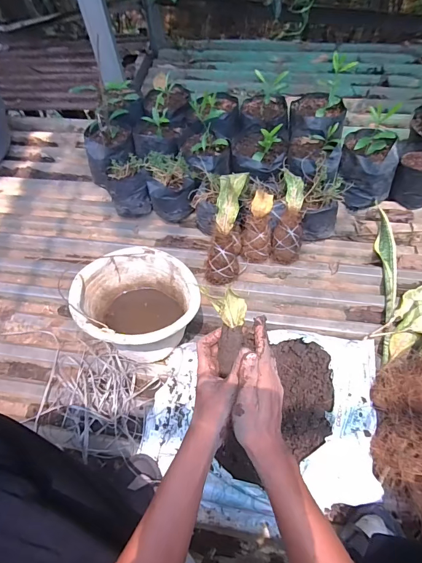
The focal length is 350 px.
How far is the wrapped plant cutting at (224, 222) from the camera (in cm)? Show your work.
Edge pixels: (231, 174), (220, 285)
Actual size ≈ 27.5 cm
Size in the image = √((231 - 220)² + (285 - 174)²) = 112 px
Distance = focal length × actual size / size in the image = 350 × 27.5 / 112 = 85.9 cm
